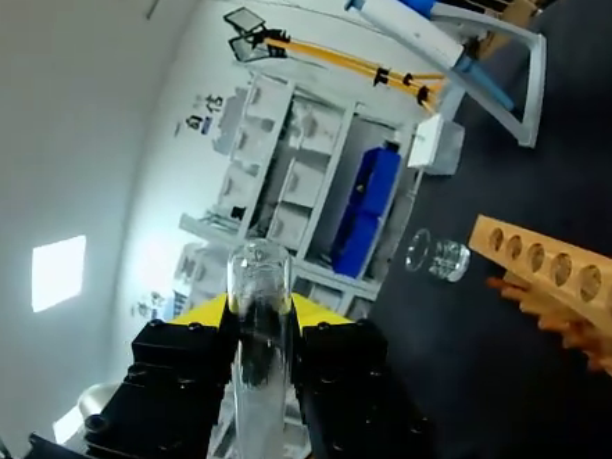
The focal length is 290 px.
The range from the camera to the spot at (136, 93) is 194 centimetres.
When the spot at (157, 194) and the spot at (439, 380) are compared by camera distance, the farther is the spot at (157, 194).
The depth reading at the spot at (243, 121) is 184 centimetres.
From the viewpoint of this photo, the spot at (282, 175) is 227 centimetres away.
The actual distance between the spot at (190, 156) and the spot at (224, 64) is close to 88 centimetres.
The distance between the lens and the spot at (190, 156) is 237 centimetres.
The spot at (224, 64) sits 221 centimetres from the camera.
